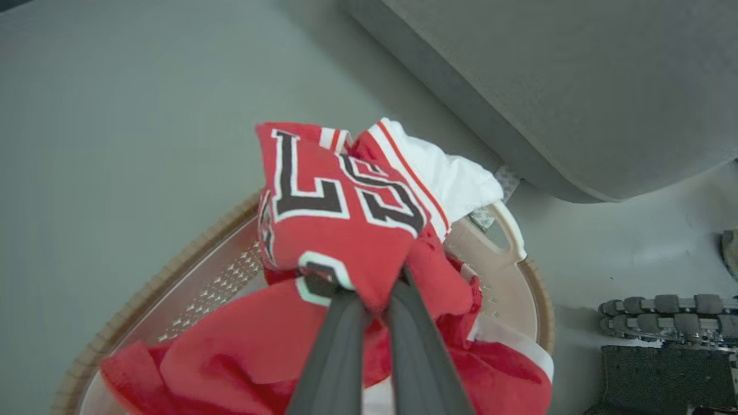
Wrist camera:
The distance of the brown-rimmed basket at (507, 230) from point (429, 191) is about 2.9 inches.
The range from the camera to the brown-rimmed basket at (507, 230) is 8.3 inches.
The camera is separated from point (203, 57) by 14.5 inches.
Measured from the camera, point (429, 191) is 7.3 inches away.
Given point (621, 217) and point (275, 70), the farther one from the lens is point (621, 217).
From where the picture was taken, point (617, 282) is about 17.6 inches away.
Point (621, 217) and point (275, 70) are 25.1 inches apart.
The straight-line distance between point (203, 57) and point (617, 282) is 28.2 inches.
